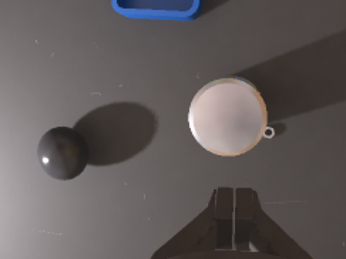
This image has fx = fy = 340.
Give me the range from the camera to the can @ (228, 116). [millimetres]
Approx. 278mm
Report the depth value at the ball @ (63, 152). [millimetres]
Approx. 387mm
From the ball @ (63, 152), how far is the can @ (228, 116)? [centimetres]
Approx. 20.9cm
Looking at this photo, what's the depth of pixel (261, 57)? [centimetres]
Approx. 37.9cm
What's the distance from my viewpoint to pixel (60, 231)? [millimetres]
Approx. 481mm
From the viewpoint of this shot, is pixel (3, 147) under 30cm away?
No
